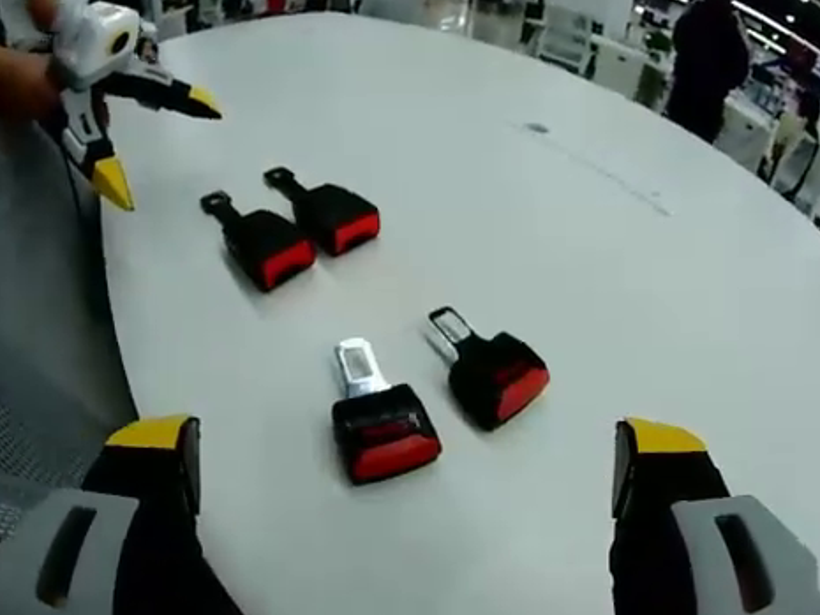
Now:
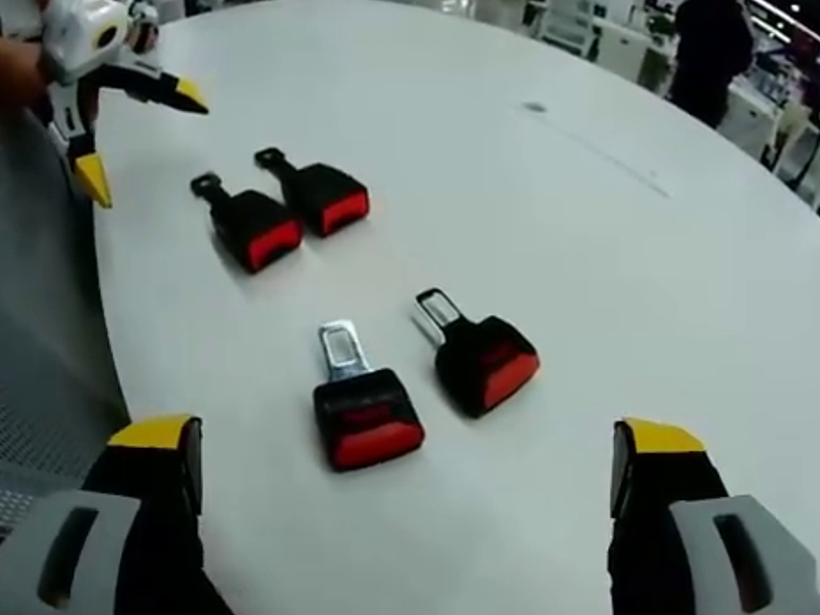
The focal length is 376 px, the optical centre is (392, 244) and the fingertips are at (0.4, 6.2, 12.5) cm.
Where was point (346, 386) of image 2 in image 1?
[364, 402]
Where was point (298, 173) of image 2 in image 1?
[309, 193]
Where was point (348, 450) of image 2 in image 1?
[366, 464]
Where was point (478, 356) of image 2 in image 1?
[491, 372]
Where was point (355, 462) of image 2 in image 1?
[373, 475]
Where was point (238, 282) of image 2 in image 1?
[252, 301]
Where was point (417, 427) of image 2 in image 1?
[434, 440]
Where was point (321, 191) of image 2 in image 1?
[333, 211]
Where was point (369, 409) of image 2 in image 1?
[388, 424]
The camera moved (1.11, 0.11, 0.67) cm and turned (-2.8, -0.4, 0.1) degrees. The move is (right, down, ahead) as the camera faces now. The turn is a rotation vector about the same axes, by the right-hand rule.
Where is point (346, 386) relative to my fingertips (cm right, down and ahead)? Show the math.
Match in image 1: (364, 402)
Lens distortion: too large to triangulate
Estimated depth ~ 18.9 cm
Right of the camera ~ -2.5 cm
Down from the camera ~ 7.6 cm
Offset = (right, down, depth) - fingertips = (-2.5, 7.6, 18.9) - (0.4, 6.2, 12.5) = (-2.9, 1.4, 6.4) cm
Would the fingertips close on that exact spot? no
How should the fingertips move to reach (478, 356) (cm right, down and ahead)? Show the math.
Match in image 1: (491, 372)
Lens distortion: too large to triangulate
Estimated depth ~ 19.9 cm
Right of the camera ~ 4.8 cm
Down from the camera ~ 6.3 cm
Offset = (right, down, depth) - fingertips = (4.8, 6.3, 19.9) - (0.4, 6.2, 12.5) = (4.4, 0.1, 7.4) cm
Would the fingertips close on that exact spot? no
